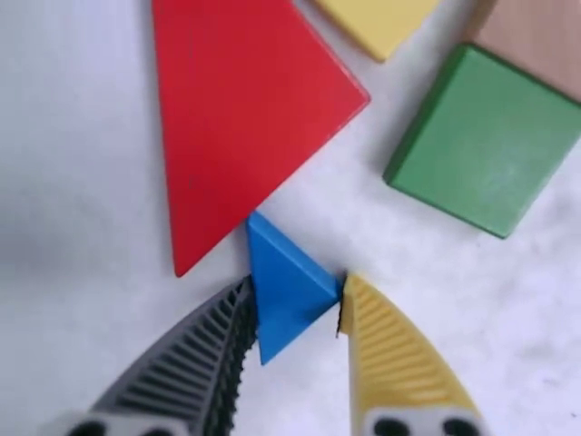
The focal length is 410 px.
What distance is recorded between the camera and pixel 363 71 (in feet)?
0.329

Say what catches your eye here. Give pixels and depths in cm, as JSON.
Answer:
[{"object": "red triangle", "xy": [231, 109], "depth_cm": 9.5}, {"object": "green square", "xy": [486, 150], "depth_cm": 9.5}, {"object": "small blue triangle", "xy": [286, 273], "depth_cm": 11.0}]

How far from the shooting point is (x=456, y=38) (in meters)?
0.097

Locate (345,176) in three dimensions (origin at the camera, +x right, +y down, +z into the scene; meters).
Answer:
(0.015, -0.011, 0.110)

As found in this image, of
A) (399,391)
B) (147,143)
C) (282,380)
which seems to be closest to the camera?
(399,391)

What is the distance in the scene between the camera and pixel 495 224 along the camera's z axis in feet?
0.334

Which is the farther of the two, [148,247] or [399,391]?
[148,247]

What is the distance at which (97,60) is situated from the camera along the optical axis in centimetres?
10.1

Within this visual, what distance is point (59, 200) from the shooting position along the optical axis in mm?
114

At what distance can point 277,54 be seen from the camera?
0.297 ft

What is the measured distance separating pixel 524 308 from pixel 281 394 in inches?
3.14

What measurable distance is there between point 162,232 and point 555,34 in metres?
0.106

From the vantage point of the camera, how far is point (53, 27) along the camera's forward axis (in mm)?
99

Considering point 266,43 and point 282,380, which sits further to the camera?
point 282,380

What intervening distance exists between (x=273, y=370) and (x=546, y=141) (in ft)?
0.328

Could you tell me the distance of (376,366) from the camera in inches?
3.52

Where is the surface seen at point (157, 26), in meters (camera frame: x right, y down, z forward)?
(-0.029, -0.042, 0.090)

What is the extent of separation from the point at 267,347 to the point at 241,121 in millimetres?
66
